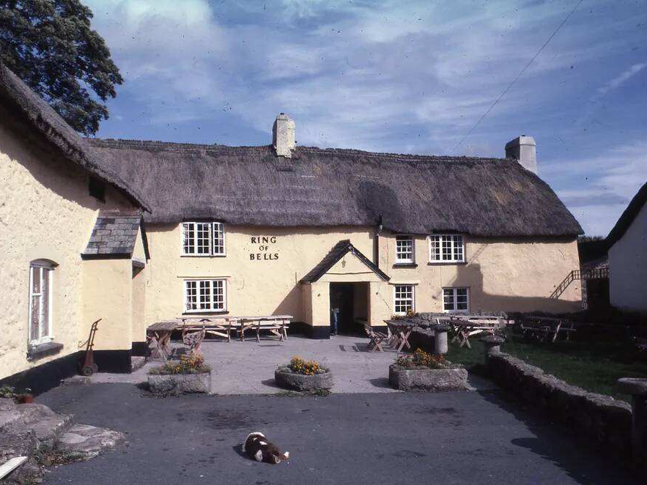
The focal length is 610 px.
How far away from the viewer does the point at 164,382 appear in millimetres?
10228

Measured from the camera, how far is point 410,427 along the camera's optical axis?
8394 mm

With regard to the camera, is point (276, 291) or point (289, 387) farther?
point (276, 291)

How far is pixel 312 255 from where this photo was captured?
22.2 meters

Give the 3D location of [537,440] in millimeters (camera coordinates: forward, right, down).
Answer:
(7653, 2709, 2509)

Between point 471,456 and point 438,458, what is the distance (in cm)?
41

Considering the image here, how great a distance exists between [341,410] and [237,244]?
511 inches

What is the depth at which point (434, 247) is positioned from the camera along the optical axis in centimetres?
2372

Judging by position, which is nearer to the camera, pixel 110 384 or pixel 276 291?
pixel 110 384

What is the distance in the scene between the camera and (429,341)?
52.1ft

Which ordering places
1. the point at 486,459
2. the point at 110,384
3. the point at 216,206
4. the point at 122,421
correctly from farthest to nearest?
the point at 216,206 → the point at 110,384 → the point at 122,421 → the point at 486,459

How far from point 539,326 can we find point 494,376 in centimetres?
882

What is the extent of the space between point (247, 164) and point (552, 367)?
48.0 ft

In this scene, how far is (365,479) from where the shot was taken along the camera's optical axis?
618 centimetres

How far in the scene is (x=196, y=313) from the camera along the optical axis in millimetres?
21253

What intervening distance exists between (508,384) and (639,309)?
1179cm

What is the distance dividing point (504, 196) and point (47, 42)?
18641mm

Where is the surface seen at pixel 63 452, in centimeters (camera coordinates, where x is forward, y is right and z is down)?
(660, -280, 226)

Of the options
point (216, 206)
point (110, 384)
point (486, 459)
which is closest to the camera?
point (486, 459)

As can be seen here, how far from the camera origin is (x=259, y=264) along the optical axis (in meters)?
21.8

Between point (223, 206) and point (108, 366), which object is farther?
point (223, 206)

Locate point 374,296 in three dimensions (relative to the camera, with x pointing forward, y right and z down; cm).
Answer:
(2143, 178, 190)

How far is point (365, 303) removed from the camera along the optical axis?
22819 mm
